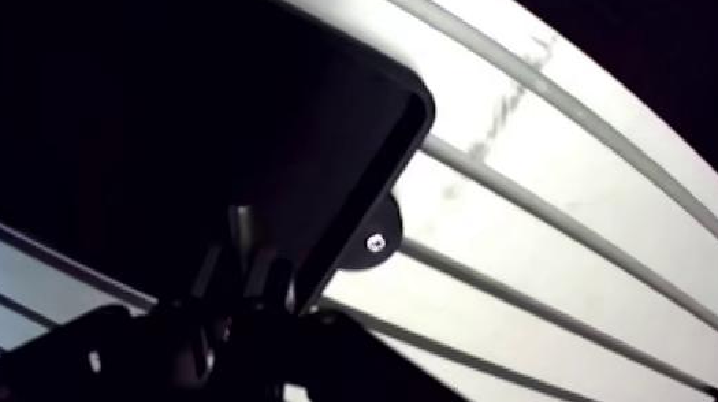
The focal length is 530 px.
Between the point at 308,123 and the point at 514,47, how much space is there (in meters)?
0.10

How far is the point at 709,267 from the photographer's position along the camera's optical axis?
27.8cm

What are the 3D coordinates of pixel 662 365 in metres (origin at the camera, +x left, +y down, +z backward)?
(-0.225, 0.119, -0.326)

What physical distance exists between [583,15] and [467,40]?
0.205ft

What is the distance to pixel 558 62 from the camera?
216 mm

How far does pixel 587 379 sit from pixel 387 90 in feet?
0.79

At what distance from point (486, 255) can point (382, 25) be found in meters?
0.12

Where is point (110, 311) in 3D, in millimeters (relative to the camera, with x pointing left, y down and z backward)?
(66, 29, -126)

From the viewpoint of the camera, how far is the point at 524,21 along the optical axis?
20.7cm

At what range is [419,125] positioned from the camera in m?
0.21

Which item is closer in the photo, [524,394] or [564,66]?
[564,66]

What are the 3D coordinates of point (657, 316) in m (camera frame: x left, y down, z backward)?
(-0.194, 0.073, -0.294)

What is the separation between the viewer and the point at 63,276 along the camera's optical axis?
0.26 meters

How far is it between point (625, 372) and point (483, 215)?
0.18 metres

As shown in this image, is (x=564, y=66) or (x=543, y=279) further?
(x=543, y=279)

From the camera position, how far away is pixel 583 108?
0.23 m

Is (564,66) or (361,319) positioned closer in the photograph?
(564,66)

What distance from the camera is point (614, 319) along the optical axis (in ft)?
0.95

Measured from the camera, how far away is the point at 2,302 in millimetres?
262

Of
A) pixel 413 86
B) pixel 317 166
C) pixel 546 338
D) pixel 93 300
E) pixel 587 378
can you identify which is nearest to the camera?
pixel 413 86

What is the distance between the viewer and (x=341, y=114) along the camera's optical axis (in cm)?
21.4

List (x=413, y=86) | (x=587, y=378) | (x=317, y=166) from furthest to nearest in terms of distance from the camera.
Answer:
(x=587, y=378), (x=317, y=166), (x=413, y=86)

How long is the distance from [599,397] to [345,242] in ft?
0.77
